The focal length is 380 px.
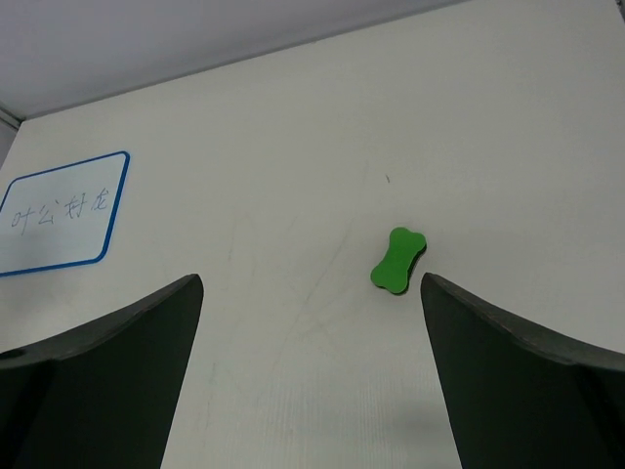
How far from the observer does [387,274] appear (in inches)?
16.18

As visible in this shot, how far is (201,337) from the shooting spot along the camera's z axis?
1.536 feet

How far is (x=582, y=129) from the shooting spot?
1.360 ft

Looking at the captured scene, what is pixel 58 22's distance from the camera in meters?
0.639

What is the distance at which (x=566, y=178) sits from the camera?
399mm

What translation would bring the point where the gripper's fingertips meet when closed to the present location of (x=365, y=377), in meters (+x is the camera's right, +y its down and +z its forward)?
(0.054, 0.123, 0.238)

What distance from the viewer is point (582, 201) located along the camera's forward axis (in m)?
0.384

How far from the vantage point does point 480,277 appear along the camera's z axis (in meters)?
0.389

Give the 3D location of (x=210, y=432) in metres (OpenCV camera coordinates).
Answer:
(-0.114, 0.213, 0.419)

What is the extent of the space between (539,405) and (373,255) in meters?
0.366

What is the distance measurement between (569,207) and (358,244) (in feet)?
0.727

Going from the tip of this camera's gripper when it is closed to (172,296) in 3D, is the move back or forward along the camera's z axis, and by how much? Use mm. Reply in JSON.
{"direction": "back", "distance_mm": 27}

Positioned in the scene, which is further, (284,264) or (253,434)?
(284,264)

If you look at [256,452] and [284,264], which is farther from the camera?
[284,264]

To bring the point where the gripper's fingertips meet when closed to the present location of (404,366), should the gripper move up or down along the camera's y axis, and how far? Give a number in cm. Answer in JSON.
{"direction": "down", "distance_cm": 10.9}

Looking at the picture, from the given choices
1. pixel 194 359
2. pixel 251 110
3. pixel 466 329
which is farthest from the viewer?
pixel 251 110

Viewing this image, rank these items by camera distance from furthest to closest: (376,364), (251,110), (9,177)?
(9,177), (251,110), (376,364)

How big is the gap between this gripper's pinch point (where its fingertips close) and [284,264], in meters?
0.325

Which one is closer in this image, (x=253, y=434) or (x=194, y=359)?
(x=253, y=434)

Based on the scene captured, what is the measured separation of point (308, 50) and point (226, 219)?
315 mm

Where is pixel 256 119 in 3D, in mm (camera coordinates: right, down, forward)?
(-89, -187, 593)

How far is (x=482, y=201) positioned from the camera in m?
0.419

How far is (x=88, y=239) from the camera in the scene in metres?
0.610

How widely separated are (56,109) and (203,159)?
478 mm

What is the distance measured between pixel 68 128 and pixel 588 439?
931 mm

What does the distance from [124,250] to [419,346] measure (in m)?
0.447

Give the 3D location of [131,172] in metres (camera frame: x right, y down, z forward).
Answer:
(-0.310, -0.115, 0.645)
